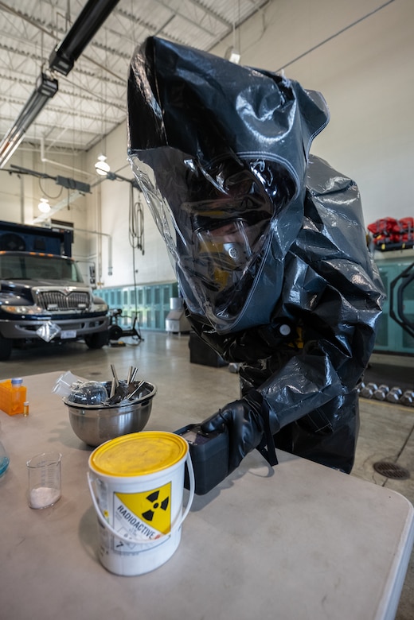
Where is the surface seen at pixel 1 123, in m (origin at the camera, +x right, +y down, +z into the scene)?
(-6.06, -5.52, 8.70)

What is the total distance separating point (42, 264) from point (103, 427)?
15.3ft

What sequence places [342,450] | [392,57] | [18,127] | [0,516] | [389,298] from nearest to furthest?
[0,516]
[342,450]
[389,298]
[392,57]
[18,127]

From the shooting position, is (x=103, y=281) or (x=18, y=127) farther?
(x=103, y=281)

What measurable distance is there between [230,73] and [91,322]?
4335 mm

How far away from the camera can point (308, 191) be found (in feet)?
2.88

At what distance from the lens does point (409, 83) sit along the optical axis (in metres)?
4.01

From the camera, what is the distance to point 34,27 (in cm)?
552

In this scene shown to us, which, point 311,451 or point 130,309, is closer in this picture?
point 311,451

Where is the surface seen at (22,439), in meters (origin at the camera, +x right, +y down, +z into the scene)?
(-0.49, 0.34, 0.78)

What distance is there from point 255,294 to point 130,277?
9.49 m

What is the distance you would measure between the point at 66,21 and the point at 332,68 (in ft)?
15.1

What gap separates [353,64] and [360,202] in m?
5.13

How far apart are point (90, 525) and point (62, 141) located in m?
12.8

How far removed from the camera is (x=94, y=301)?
461 cm

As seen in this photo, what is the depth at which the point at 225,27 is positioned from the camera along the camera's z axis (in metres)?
5.86

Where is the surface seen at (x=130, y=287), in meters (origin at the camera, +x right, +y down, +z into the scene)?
(-2.52, -0.74, 9.66)

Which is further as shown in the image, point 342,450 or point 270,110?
point 342,450

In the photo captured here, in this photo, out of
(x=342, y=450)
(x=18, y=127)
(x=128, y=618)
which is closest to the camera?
(x=128, y=618)

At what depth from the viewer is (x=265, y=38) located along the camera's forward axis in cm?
548

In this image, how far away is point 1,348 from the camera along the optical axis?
3.94m

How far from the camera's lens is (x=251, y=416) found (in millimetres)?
639

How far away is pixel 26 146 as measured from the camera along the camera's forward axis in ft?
33.9
